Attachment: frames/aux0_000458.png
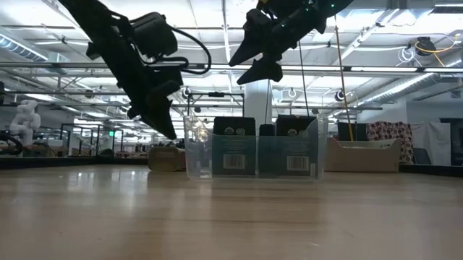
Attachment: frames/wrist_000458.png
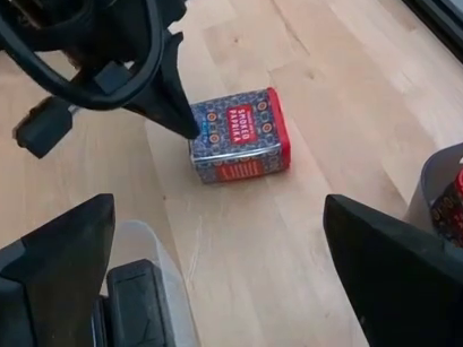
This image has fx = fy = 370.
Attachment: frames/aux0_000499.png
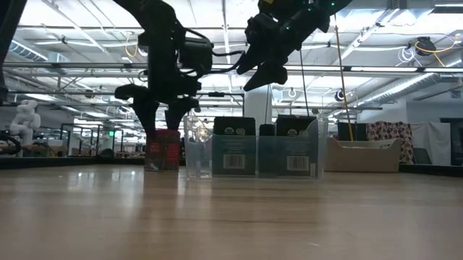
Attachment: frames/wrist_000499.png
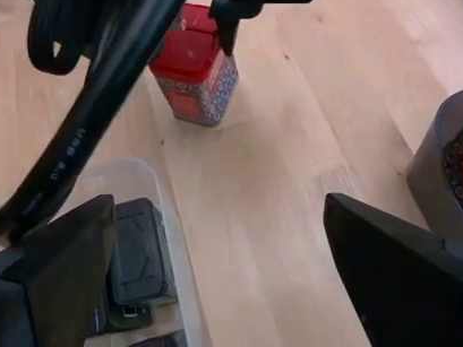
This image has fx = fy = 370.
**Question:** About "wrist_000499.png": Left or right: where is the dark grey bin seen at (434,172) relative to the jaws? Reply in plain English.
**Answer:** Right, no doubt.

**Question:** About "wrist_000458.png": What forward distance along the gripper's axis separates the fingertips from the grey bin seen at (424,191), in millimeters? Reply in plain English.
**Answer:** 102 millimeters ahead.

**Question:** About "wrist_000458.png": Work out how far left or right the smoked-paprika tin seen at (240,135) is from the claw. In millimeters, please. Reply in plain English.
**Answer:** Estimate: 34 millimeters right.

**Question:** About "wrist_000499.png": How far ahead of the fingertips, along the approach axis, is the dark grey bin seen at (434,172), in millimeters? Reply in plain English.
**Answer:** Looks like 105 millimeters.

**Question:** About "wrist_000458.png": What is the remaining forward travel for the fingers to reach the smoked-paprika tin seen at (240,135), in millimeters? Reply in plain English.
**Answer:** About 196 millimeters along the axis.

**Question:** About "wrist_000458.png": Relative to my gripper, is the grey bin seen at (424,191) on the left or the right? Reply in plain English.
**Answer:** The grey bin seen at (424,191)? right.

